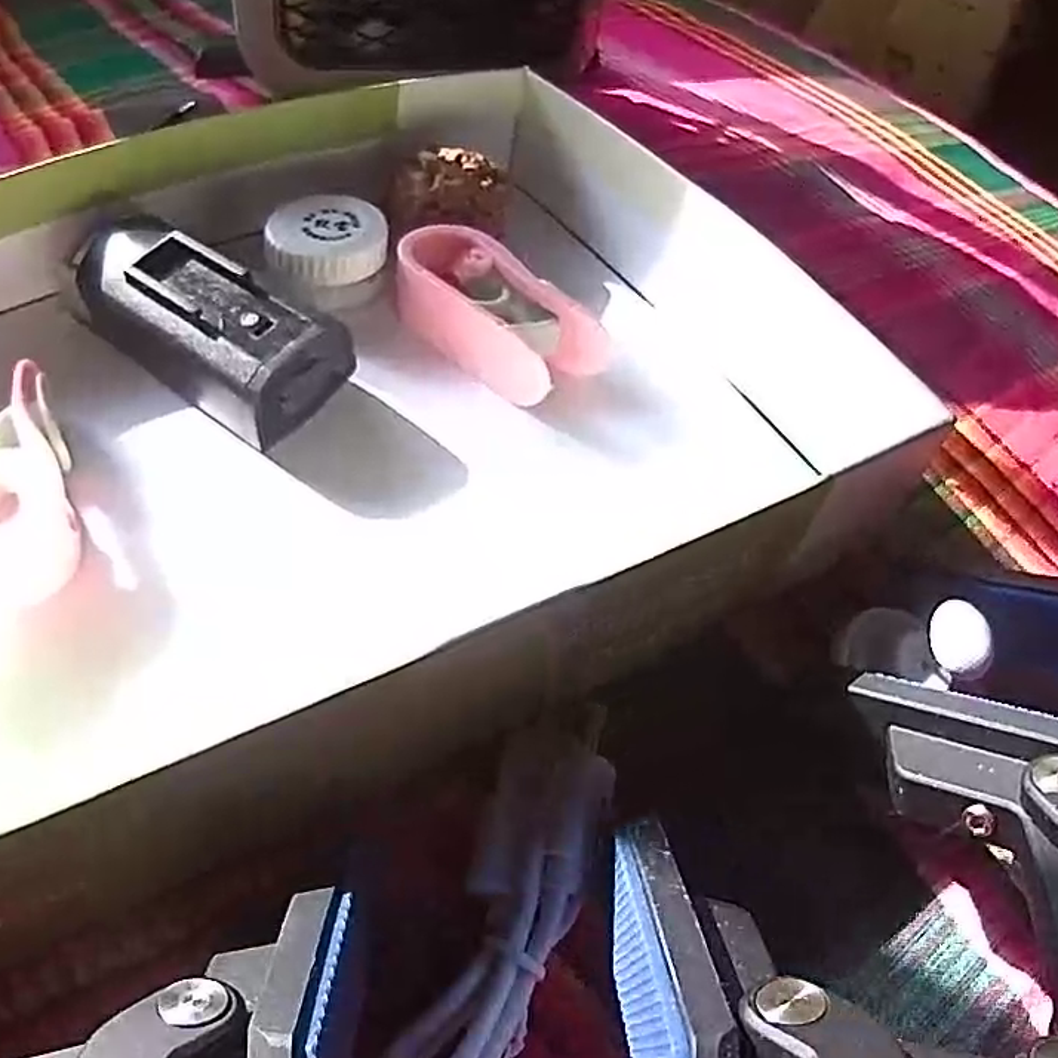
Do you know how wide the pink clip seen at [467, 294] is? about 1.0 inches
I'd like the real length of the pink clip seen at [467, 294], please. about 1.8 inches
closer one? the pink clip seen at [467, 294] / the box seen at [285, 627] the box
